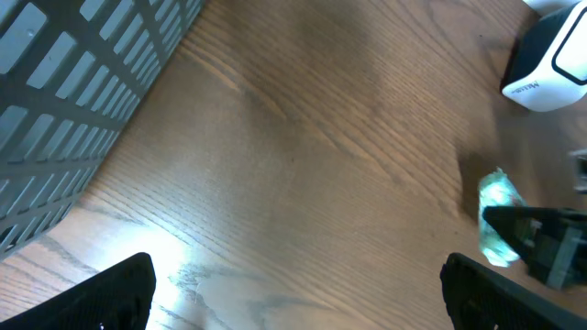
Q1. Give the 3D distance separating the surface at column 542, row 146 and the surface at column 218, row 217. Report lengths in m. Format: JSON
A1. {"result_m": 0.497}

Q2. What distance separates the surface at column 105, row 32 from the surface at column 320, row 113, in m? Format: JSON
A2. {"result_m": 0.253}

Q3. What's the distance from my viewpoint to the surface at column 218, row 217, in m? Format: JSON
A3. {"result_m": 0.347}

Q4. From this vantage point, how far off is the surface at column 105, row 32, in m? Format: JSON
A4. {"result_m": 0.163}

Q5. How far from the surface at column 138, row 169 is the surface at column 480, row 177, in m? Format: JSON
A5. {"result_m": 0.456}

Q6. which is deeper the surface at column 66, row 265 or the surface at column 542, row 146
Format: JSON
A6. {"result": "surface at column 542, row 146"}

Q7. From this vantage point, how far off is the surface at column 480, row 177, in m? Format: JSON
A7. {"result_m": 0.432}

